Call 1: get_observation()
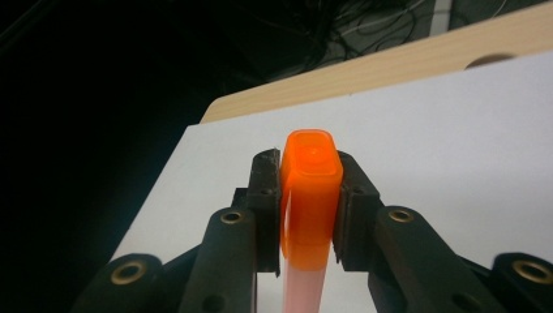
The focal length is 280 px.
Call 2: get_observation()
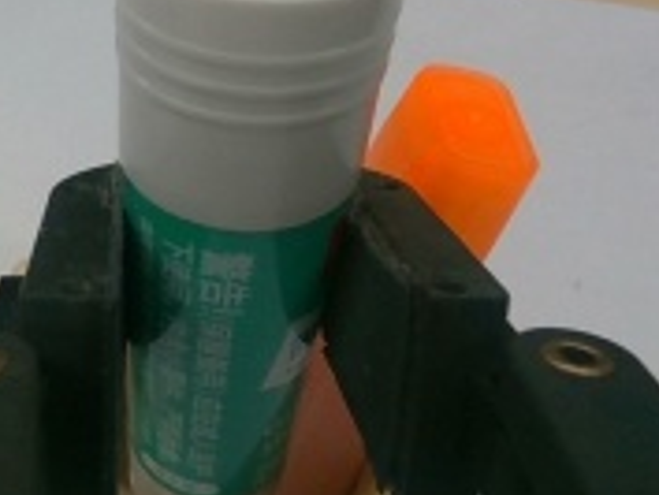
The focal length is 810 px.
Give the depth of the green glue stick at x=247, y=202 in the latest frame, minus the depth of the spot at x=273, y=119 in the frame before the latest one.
-36.6cm.
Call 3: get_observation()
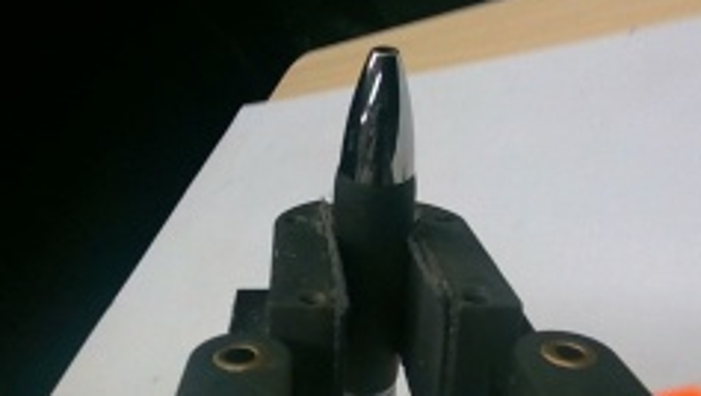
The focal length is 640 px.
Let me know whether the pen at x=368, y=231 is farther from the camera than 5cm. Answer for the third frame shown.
Yes.
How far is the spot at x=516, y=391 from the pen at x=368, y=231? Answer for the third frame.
3.1cm.
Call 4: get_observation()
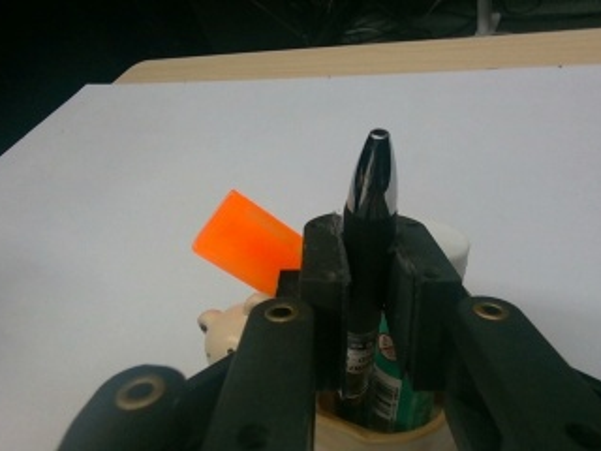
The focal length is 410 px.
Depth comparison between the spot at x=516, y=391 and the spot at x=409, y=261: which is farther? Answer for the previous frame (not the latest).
The spot at x=409, y=261.
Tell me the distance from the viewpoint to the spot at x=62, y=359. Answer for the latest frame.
27.1cm.
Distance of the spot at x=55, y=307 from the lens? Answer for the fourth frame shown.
30.7cm.
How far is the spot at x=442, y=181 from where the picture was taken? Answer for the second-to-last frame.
40.2cm.
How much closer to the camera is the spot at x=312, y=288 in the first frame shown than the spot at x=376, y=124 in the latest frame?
21.4cm.
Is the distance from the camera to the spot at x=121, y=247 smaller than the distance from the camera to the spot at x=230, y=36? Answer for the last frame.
Yes.
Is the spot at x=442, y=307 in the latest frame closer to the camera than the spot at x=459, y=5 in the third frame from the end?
Yes.
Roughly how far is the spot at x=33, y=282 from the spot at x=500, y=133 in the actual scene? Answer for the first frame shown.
119.4cm.
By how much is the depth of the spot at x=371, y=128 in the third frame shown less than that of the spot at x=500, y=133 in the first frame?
14.2cm.
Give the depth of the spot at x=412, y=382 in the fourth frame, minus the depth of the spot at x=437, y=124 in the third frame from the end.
-3.0cm.
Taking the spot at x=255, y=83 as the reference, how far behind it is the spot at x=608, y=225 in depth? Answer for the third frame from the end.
21.0cm.
